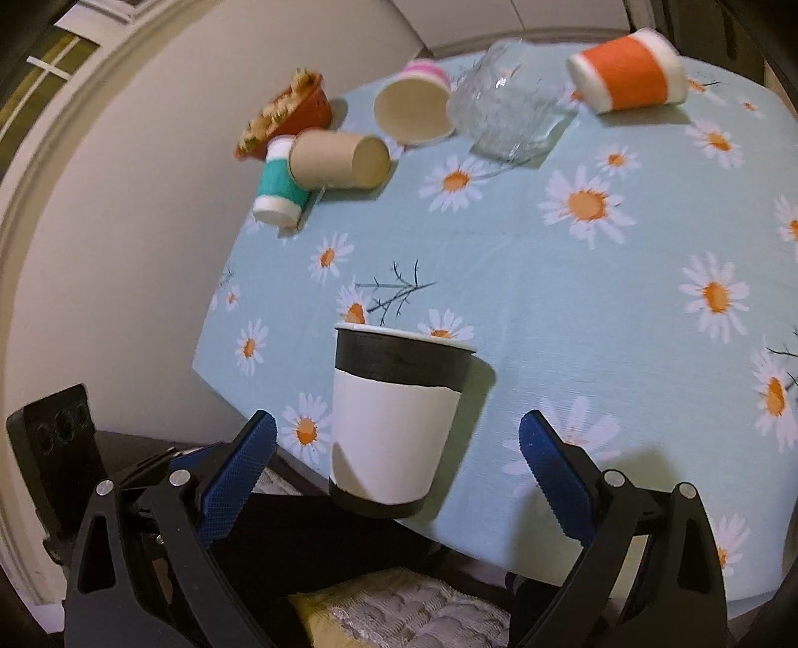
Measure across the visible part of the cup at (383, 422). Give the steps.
Real size ~ 5.8 cm
Edges: (332, 414), (448, 434)
Size in pixels = sqrt((448 - 332)**2 + (434 - 414)**2) = 118 px
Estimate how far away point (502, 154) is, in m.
0.202
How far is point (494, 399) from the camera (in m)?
0.163
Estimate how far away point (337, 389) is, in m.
0.144
